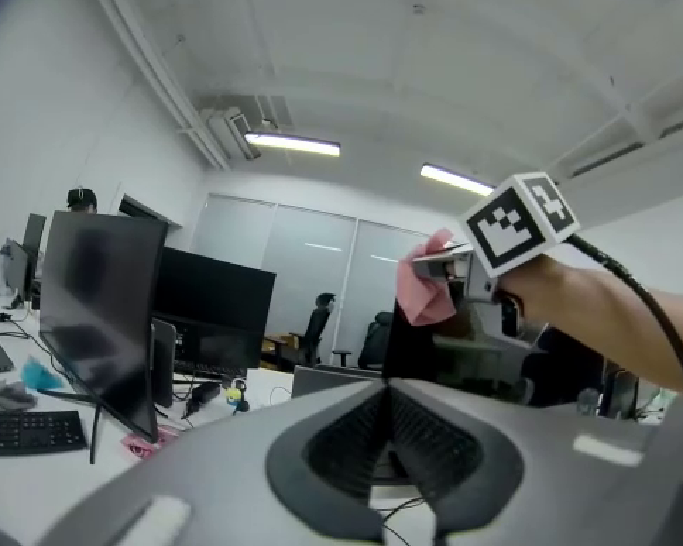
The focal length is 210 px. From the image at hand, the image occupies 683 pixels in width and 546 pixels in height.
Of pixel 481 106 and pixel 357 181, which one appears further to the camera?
pixel 357 181

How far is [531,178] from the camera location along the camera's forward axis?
0.407 feet

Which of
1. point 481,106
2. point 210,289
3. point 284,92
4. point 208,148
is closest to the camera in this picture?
point 210,289

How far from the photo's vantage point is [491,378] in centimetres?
27.1

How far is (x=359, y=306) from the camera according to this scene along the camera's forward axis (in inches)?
109.73

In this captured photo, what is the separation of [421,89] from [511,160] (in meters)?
1.755

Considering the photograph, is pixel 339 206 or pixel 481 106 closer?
pixel 481 106

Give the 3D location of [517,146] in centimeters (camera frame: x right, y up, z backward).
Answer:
(226.5, 175.1, -199.1)

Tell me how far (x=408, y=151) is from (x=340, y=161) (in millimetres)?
1094

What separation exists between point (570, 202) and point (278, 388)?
4056mm

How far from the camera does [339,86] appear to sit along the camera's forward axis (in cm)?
207.7

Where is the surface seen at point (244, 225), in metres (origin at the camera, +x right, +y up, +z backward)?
(-1.404, 0.686, -2.989)

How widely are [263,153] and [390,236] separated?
244.4 cm

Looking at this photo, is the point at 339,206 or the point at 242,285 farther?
the point at 339,206

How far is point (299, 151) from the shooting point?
3.155 meters

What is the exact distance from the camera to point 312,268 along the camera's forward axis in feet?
9.429

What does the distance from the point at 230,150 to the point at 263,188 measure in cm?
87.0

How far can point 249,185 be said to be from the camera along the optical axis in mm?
3084

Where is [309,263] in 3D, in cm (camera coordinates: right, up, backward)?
(-42.9, 13.3, -288.8)

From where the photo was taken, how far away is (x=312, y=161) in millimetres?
3125

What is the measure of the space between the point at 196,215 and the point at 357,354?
10.337ft

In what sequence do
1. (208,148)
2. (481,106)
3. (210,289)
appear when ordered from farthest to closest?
1. (208,148)
2. (481,106)
3. (210,289)

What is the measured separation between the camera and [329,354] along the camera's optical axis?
2684mm
